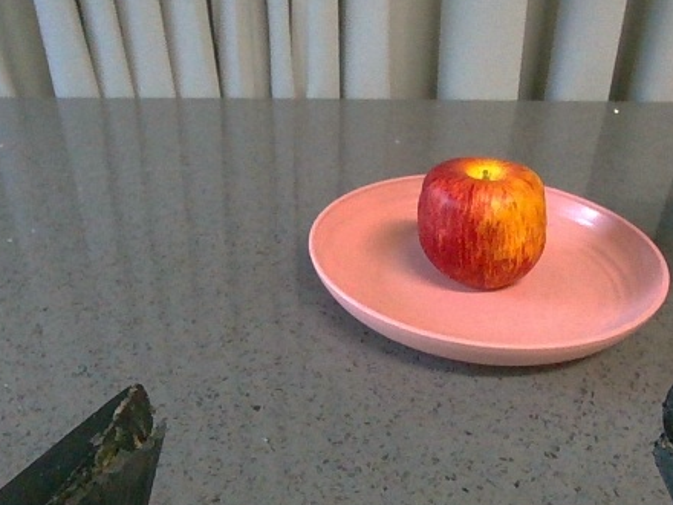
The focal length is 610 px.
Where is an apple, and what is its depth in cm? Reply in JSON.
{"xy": [484, 221], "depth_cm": 30.4}
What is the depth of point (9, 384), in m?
0.278
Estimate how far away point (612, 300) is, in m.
0.325
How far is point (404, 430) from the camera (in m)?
0.254
